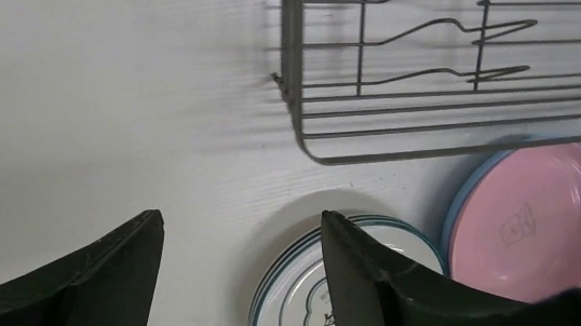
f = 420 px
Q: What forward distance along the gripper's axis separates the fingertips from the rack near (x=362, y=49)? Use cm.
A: 21.3
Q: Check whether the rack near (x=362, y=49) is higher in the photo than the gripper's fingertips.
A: yes
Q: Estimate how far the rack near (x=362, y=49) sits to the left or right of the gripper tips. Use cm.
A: 9.3 right
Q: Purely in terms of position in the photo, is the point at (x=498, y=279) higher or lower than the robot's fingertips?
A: lower
